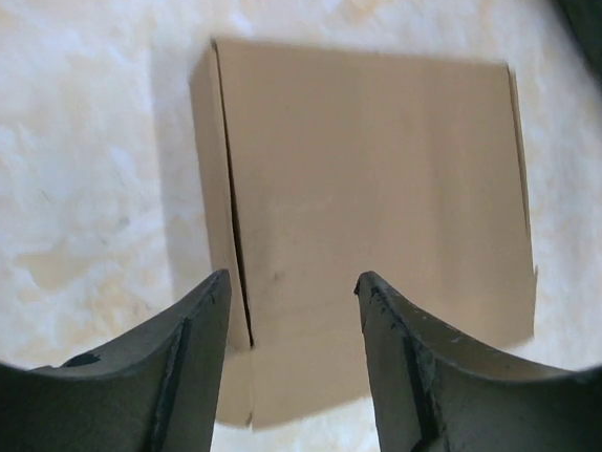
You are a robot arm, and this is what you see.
- Report the depth value at the surface at (273,275). (Unit: metres)
- 0.243 metres
- Quick one: depth of the surface at (203,417), in metres?
- 0.107 metres
- Estimate the camera's range to the surface at (56,295). (Unit: metres)
- 0.248 metres
- Report the depth value at the surface at (587,242). (Unit: metres)
- 0.487 metres
- How far is the surface at (598,238) from where the picture was taken, in metres?
- 0.495 metres
- What's the z-distance of the surface at (348,110) from the camera, in metres?
- 0.271 metres
- is the camera less than 0.1 metres away from the surface at (126,0)
- no
